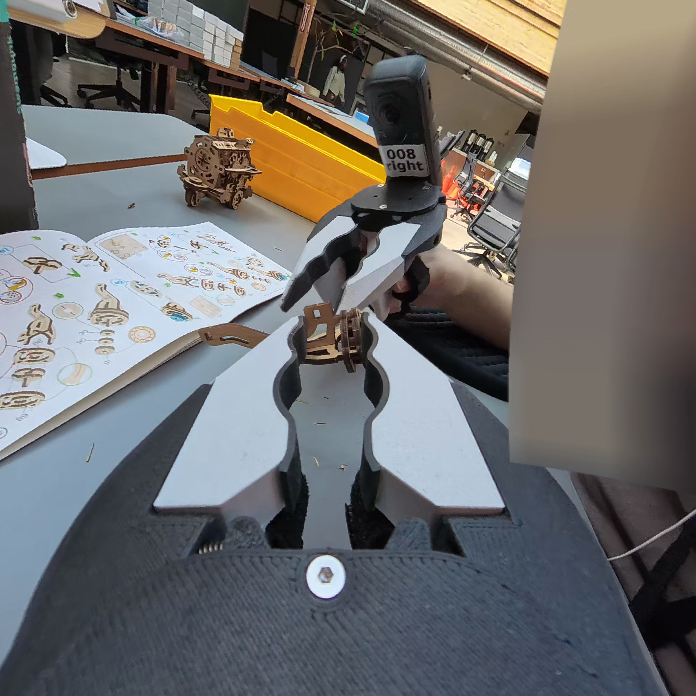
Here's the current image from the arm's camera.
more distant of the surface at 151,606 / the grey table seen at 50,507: The grey table seen at 50,507.
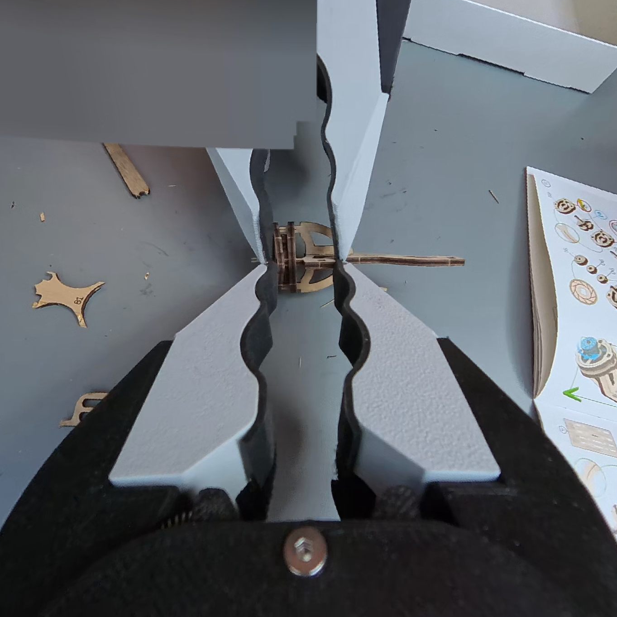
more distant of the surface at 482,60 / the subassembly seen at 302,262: The surface at 482,60.
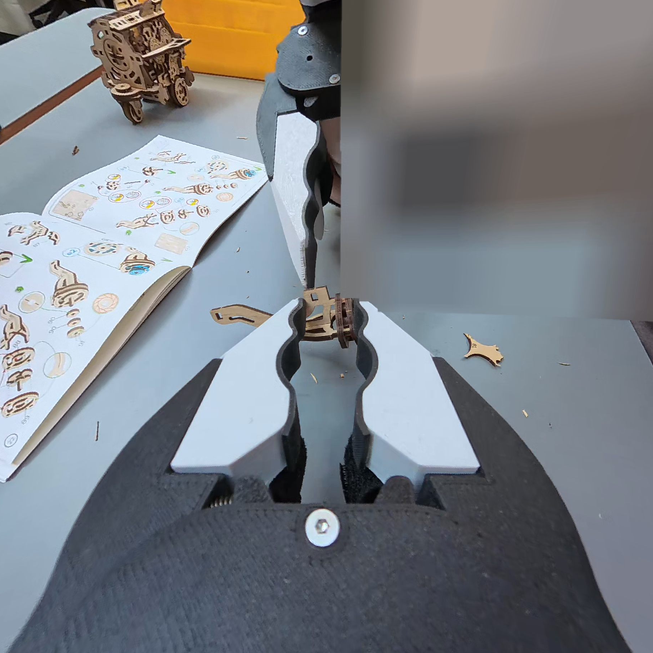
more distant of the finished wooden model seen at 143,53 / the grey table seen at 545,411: The finished wooden model.
